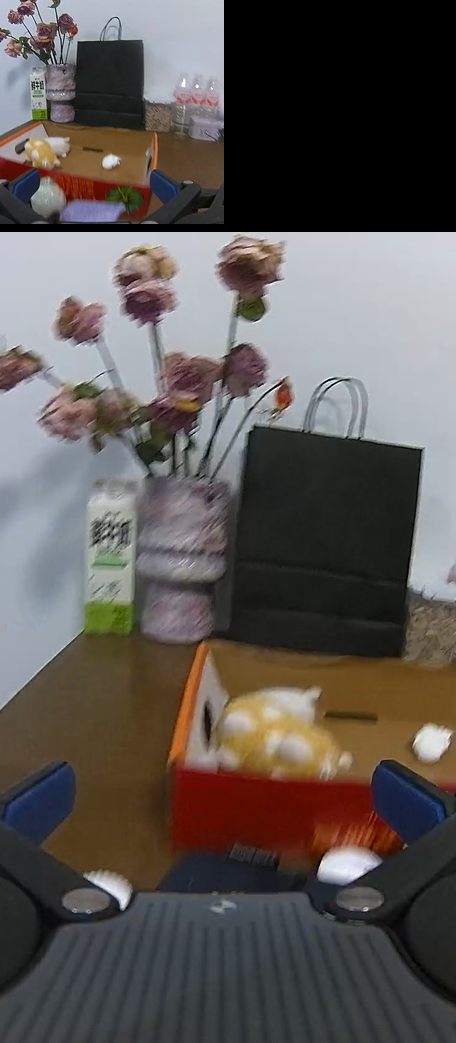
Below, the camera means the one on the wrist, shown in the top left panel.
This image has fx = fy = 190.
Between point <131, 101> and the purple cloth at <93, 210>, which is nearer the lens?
The closer one is the purple cloth at <93, 210>.
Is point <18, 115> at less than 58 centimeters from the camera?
no
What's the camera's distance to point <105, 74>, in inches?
I'd say 26.9 inches.
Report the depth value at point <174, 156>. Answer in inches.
It's roughly 19.7 inches from the lens.
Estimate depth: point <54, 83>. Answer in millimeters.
Its depth is about 723 millimeters.
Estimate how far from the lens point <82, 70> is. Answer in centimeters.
70.2 centimeters, roughly.
